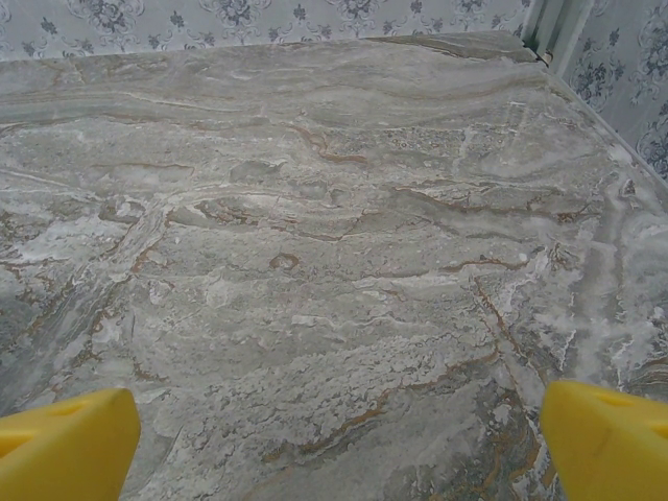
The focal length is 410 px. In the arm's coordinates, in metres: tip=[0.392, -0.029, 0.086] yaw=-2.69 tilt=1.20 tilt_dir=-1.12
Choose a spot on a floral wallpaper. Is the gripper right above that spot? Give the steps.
Floral wallpaper: pixel (38, 28)
Spot straight below the gripper: (339, 482)
Offset right in the image ≈ -0.249 m
Offset up in the image ≈ 0.328 m
Image right, in the arm's axes = (cos(yaw), sin(yaw)) = (cos(-2.69), sin(-2.69)) = (-0.900, -0.436)
Image up, in the arm's axes = (-sin(yaw), cos(yaw)) = (0.436, -0.900)
Move = offset right × image right + offset up × image up = -0.249 × (-0.900, -0.436) + 0.328 × (0.436, -0.900) = (0.367, -0.187) m
Goal = tip + move = (0.392, -0.029) + (0.367, -0.187) = (0.759, -0.216) m
Length of the move = √(0.367² + (-0.187)²) = 0.412 m
Lined up (within 0.02 m)? 0.412 ≥ 0.02, so no
